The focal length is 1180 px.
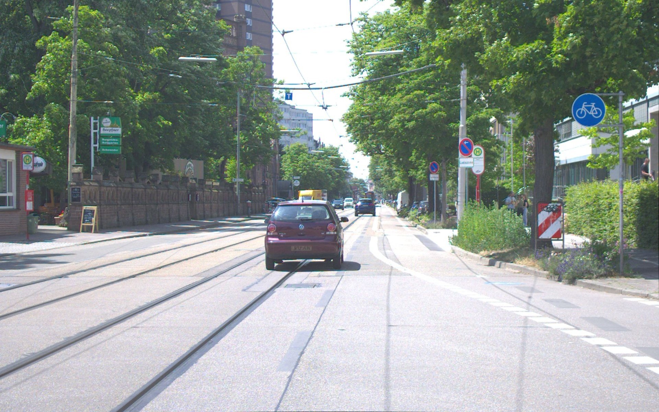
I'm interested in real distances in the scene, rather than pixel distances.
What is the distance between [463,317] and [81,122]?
42.4 meters

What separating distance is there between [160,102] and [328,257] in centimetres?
4727

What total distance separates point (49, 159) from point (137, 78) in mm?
18413

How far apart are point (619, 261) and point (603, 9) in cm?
480

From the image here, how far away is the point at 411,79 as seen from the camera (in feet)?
199

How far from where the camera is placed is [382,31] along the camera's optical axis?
6806cm

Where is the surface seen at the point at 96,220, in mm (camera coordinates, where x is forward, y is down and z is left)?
(50170, 788, 9841)

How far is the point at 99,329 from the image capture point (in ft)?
45.8

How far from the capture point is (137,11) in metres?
63.9

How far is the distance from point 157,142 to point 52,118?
7412 mm

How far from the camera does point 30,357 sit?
37.6 feet

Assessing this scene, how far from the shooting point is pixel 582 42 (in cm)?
2014

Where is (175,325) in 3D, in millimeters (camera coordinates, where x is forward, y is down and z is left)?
(14441, 1505, 1866)

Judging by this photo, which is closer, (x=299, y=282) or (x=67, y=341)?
(x=67, y=341)

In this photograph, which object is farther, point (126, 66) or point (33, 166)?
point (126, 66)

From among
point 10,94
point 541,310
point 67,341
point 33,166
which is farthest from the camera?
point 10,94

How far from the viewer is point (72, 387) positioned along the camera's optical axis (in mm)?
9552

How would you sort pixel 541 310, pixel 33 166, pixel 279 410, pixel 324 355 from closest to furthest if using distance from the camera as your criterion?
pixel 279 410 < pixel 324 355 < pixel 541 310 < pixel 33 166

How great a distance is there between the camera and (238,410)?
28.1 ft

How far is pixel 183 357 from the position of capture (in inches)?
452

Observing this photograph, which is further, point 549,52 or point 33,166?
point 33,166

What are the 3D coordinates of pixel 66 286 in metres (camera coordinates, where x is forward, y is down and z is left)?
(21.28, 1.52, 4.72)

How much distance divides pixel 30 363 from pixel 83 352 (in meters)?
0.95
